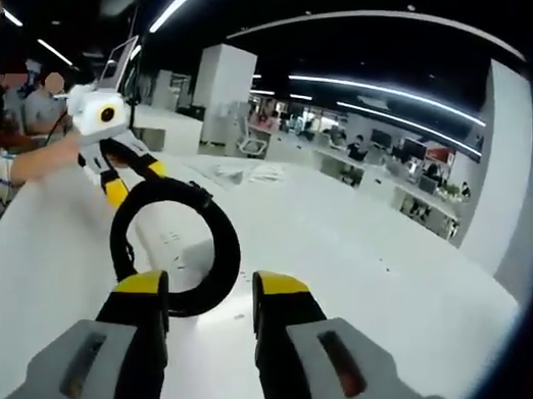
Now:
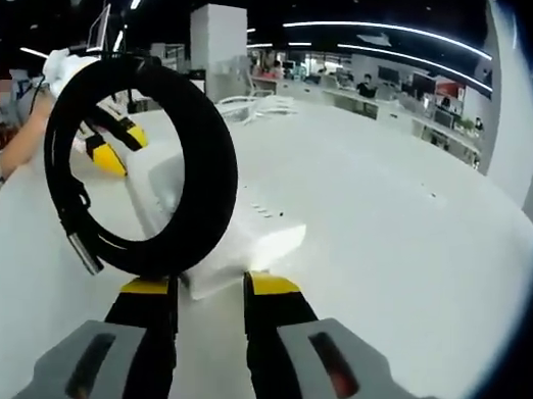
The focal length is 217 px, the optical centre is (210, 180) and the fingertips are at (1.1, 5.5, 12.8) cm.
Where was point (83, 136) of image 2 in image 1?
[98, 169]
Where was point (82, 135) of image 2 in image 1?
[98, 168]
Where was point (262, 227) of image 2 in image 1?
[246, 291]
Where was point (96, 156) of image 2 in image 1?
[109, 191]
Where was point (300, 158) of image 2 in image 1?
[281, 231]
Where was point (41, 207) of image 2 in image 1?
[51, 227]
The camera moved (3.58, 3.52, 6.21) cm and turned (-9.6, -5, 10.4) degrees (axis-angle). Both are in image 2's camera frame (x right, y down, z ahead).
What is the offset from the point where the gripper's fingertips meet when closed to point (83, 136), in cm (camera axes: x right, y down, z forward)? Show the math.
In image 1: (98, 169)
Lens distortion: too large to triangulate
Depth by eye ~ 24.6 cm
Right of the camera ~ -16.7 cm
Down from the camera ~ -5.8 cm
Offset = (right, down, depth) - fingertips = (-16.7, -5.8, 24.6) - (1.1, 5.5, 12.8) = (-17.8, -11.3, 11.8) cm
Between the fingers? no
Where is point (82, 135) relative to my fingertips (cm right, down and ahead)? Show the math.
In image 1: (98, 168)
Lens distortion: too large to triangulate
Depth by eye ~ 24.6 cm
Right of the camera ~ -16.9 cm
Down from the camera ~ -5.9 cm
Offset = (right, down, depth) - fingertips = (-16.9, -5.9, 24.6) - (1.1, 5.5, 12.8) = (-18.0, -11.4, 11.8) cm
Between the fingers? no
